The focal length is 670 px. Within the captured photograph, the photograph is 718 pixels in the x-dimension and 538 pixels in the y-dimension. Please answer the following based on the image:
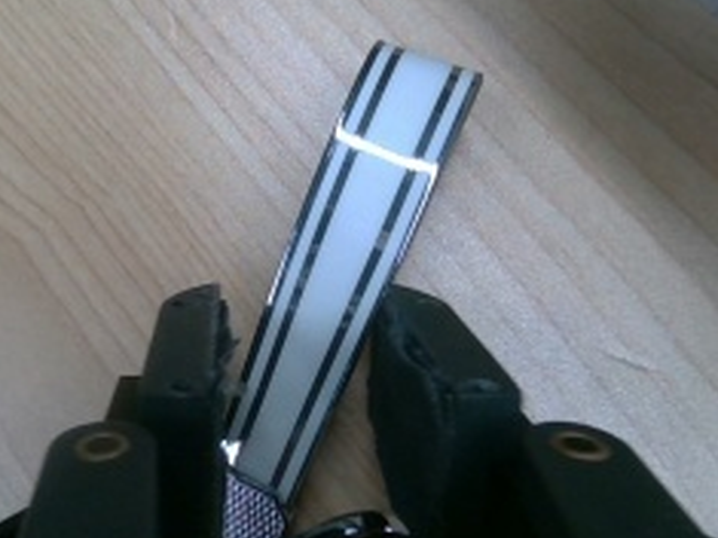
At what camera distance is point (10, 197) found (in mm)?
116

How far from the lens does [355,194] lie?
0.321 ft

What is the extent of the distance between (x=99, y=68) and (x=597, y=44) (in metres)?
0.089

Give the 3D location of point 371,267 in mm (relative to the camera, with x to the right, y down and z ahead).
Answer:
(1, 0, 97)

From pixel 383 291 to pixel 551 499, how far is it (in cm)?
4.1

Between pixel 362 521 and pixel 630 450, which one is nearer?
pixel 630 450

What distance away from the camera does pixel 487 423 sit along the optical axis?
0.072 meters

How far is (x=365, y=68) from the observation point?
4.27 inches

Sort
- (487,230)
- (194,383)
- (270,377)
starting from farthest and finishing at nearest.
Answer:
1. (487,230)
2. (270,377)
3. (194,383)

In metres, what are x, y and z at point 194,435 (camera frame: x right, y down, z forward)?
(-0.017, 0.018, 0.068)

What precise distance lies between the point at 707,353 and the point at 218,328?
0.078 meters

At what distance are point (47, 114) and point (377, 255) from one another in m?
0.070

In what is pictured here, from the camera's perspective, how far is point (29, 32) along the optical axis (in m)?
0.122

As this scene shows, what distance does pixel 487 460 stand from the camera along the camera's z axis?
7.3 centimetres

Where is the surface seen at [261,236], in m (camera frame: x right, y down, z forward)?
(-0.017, -0.006, 0.116)

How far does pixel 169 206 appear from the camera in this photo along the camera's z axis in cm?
11.6

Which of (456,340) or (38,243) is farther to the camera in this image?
(38,243)

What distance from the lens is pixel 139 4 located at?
4.85 inches

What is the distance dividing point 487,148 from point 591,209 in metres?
0.020

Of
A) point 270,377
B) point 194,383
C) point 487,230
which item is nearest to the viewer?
point 194,383

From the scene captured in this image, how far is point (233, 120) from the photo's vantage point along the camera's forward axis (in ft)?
0.393

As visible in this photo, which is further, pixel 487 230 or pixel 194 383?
pixel 487 230

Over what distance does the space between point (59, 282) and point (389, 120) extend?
6.4 centimetres
